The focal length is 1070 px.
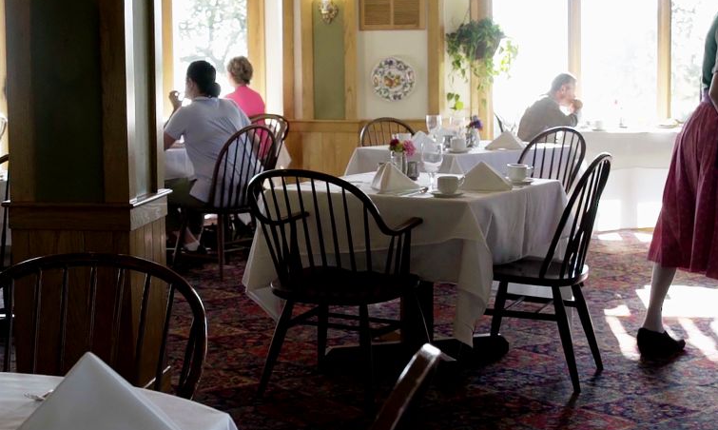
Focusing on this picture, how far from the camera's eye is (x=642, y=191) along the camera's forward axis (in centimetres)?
820

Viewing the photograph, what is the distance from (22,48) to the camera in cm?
355

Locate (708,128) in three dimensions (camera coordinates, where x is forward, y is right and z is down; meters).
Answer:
(4.11, 1.33, -0.33)

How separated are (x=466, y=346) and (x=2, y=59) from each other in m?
7.70

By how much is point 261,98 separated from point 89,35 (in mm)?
5858

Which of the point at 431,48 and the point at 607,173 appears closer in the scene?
the point at 607,173

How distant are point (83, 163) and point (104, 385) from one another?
89.0 inches

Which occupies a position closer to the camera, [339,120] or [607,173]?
[607,173]

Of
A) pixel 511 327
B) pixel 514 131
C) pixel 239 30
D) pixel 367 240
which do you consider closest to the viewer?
pixel 367 240

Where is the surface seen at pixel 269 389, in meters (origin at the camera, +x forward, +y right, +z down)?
(4.04, -0.34, 0.66)

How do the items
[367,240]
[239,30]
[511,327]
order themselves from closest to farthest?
[367,240] < [511,327] < [239,30]

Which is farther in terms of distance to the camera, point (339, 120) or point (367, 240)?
point (339, 120)

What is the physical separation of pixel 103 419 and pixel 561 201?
3.42 meters

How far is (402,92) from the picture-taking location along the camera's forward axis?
9468mm

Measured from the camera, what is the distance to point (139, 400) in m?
1.47

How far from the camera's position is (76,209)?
11.8 feet

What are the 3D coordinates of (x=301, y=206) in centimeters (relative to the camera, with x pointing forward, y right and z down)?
(408, -22, -3)

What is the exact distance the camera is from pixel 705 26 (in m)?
9.49

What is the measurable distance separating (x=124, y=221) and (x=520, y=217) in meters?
1.58

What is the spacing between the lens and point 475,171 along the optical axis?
14.1ft

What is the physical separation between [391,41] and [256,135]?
2816 mm

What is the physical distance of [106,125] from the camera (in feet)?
11.7

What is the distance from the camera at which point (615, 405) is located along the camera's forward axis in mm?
3828
